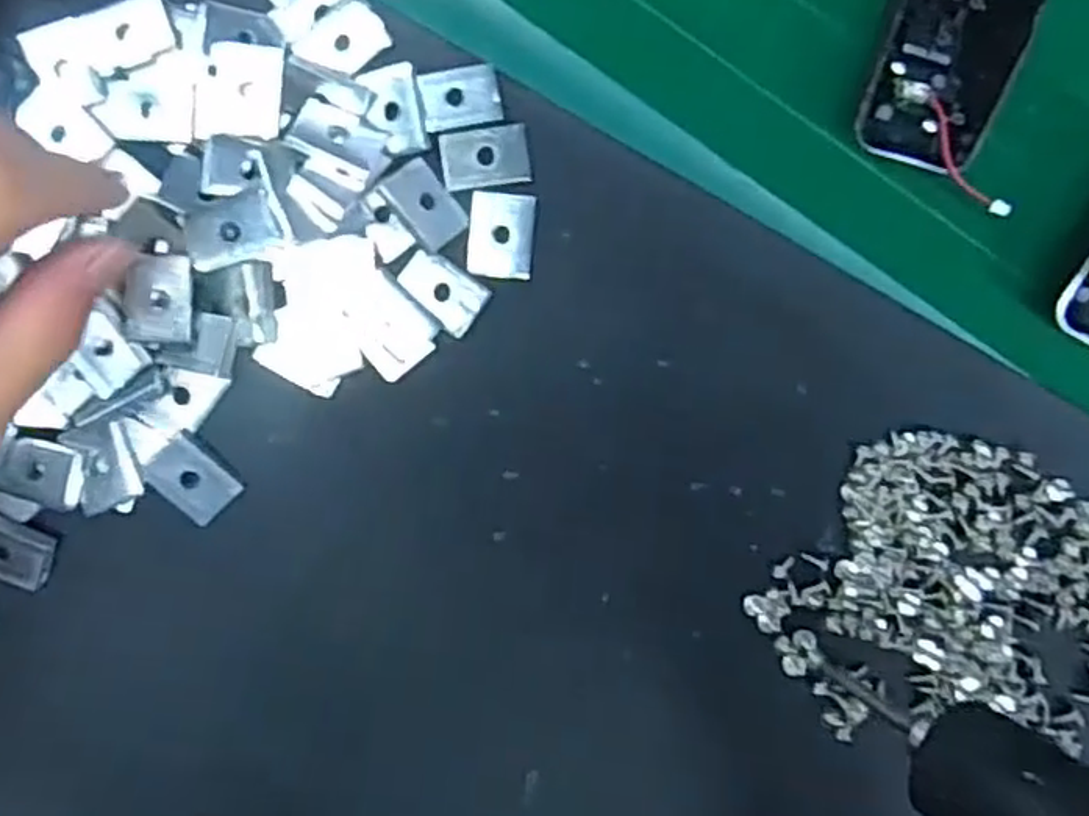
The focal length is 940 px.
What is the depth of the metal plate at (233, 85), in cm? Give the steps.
Edge pixels: (239, 42), (239, 138)
True size ~ 3.1 cm
Size in pixels = 138 - 42 = 96 px
Distance = focal length * true size / size in pixels = 940 * 3.1 / 96 = 30.4 cm
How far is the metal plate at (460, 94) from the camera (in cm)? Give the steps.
Edge pixels: (422, 106), (500, 91)
True size ~ 2.6 cm
Size in pixels = sqrt((500 - 422)**2 + (106 - 91)**2) = 79 px
Distance = focal length * true size / size in pixels = 940 * 2.6 / 79 = 30.9 cm
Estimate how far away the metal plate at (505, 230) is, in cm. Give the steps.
Edge pixels: (502, 192), (502, 280)
True size ~ 2.9 cm
Size in pixels = 280 - 192 = 88 px
Distance = focal length * true size / size in pixels = 940 * 2.9 / 88 = 31.0 cm
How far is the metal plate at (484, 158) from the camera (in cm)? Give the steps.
Edge pixels: (440, 166), (529, 153)
True size ~ 3.0 cm
Size in pixels = sqrt((529 - 440)**2 + (166 - 153)**2) = 90 px
Distance = focal length * true size / size in pixels = 940 * 3.0 / 90 = 31.3 cm
